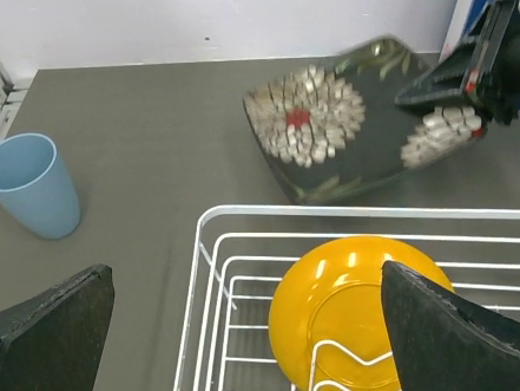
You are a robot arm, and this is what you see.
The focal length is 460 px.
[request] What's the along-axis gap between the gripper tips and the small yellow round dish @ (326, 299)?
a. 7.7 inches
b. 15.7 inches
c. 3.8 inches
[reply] c
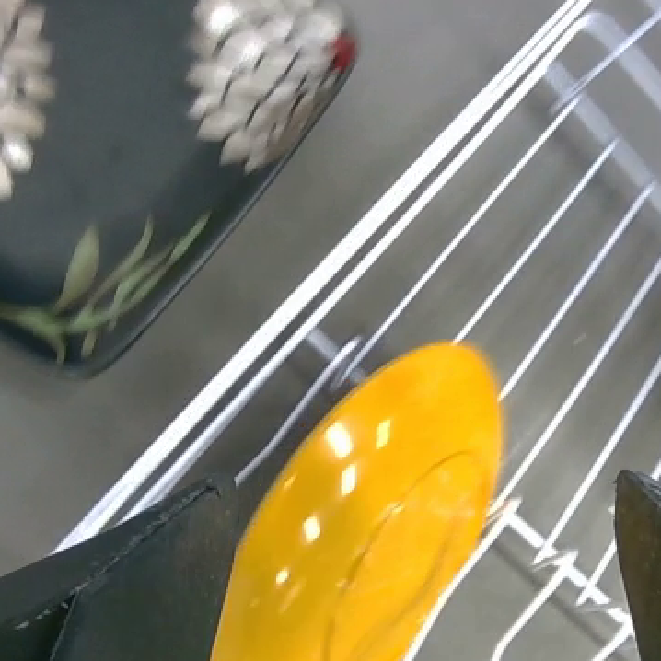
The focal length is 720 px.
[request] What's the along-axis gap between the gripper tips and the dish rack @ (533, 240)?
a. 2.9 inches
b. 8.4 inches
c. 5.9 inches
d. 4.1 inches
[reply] b
